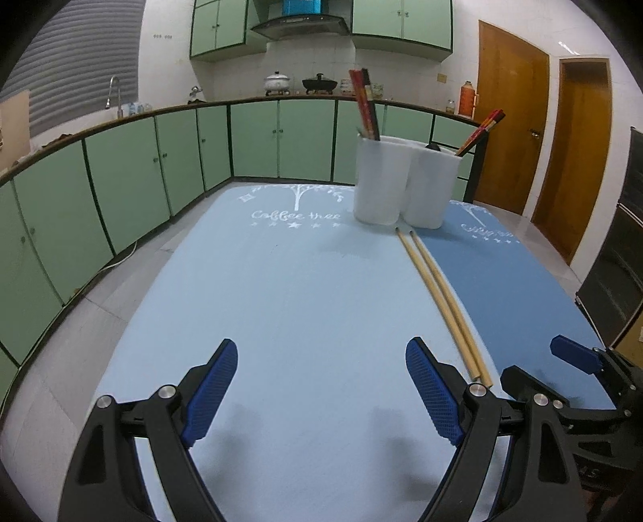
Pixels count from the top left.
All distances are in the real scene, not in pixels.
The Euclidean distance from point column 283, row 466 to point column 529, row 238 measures 96.4 inches.
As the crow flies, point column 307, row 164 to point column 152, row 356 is 78.0 inches.
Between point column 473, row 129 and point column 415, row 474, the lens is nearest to point column 415, row 474.
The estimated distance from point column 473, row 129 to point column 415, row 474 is 80.8 inches.
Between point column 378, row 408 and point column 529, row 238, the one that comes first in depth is point column 378, row 408.
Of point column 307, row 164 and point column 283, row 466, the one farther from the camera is point column 307, row 164.
